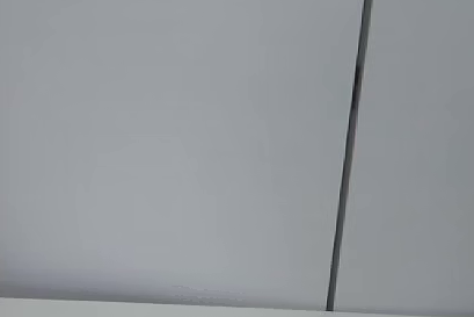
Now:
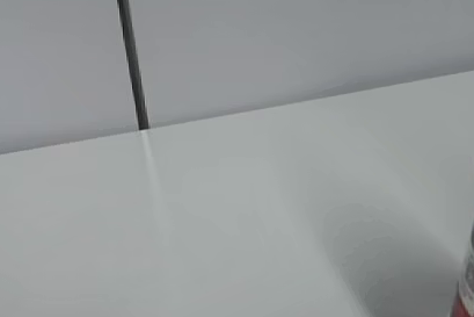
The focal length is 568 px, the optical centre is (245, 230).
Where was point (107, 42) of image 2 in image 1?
[322, 259]
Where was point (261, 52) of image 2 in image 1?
[430, 281]
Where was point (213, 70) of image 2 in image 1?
[392, 287]
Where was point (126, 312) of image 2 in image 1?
out of view
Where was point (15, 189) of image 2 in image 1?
out of view
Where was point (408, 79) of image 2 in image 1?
out of view
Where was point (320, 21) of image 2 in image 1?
out of view
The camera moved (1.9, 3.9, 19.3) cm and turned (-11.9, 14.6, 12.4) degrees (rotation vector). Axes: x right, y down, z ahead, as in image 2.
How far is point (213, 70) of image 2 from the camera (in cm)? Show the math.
In image 1: (392, 287)
Lens distortion: small
Corrected for the turn = (392, 287) rotated by (11.9, -14.6, -12.4) degrees = (241, 152)
Parallax in y = 152 - 70 = 82 px
Pixels from centre = 152 - 230 = -78 px
Depth = (focal length · move down - pixels from centre · move ahead) / parallax = (568 · 3.9 - (-78) · 19.3) / 82 = (2215.2 - (-1505.4)) / 82 = 3720.6 / 82 = 45.4 cm
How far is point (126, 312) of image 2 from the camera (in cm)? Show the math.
In image 1: out of view, so can't triangulate
Estimated depth ≈ 28.2 cm
